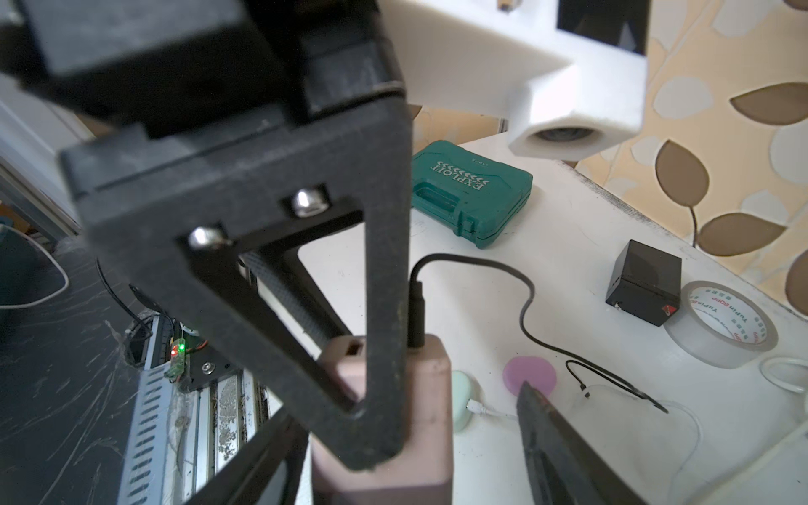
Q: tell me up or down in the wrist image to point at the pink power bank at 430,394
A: up
